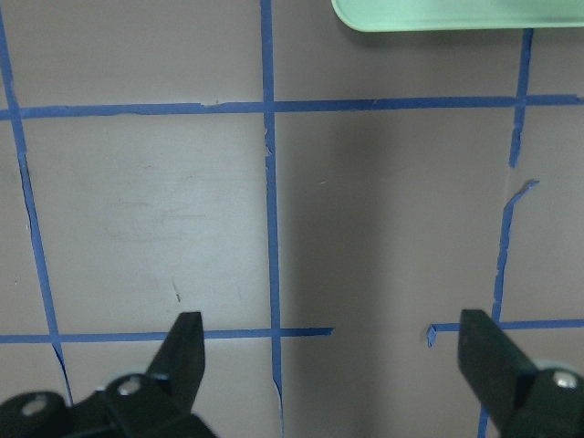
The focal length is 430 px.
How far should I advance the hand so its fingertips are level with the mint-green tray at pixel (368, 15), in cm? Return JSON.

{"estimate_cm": 26.3}

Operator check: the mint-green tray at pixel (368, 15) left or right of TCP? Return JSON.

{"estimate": "right"}

